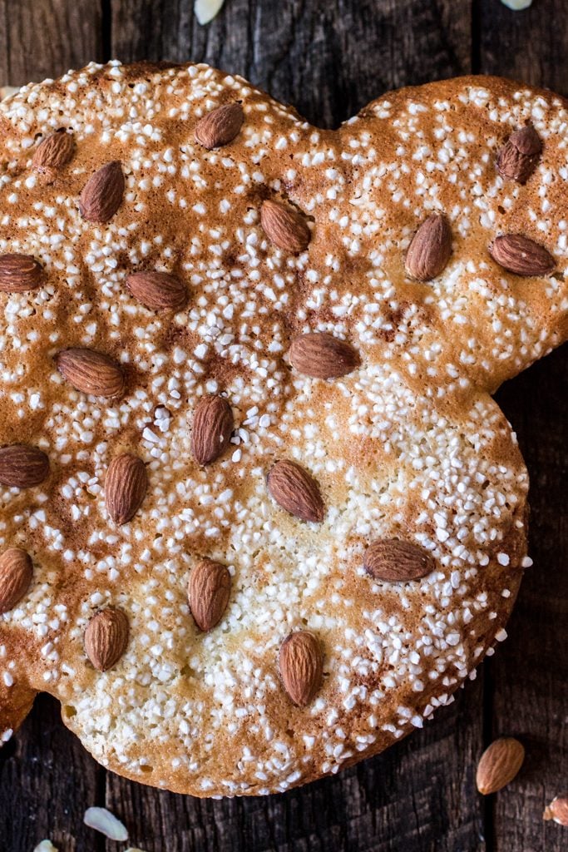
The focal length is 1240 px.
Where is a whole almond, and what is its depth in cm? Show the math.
Location: (209, 593)
Edges: (205, 631), (211, 560)
Apparent size = sqrt((211 - 205)**2 + (631 - 560)**2) = 71 px
Real size ~ 2.3 cm
Depth = focal length * real size / apparent size = 1240 * 2.3 / 71 = 40.2 cm
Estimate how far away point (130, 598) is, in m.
0.398
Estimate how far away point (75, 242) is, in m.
0.399
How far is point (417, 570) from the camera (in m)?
0.393
